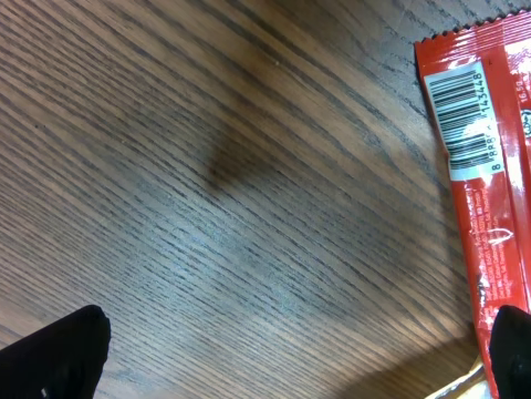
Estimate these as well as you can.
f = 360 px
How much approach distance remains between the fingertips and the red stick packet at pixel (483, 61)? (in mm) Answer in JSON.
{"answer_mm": 39}
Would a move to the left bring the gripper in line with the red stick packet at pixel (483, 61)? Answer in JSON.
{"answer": false}
